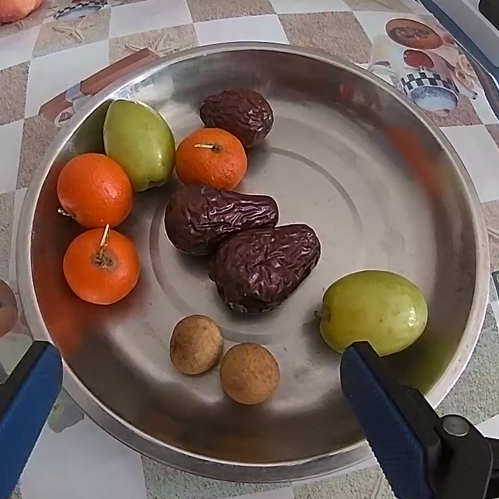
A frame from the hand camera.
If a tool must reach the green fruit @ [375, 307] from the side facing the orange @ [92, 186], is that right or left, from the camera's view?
left
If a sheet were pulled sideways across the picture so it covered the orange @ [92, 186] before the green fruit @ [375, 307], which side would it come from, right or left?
left
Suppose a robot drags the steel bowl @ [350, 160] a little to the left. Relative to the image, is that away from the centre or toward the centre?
toward the centre
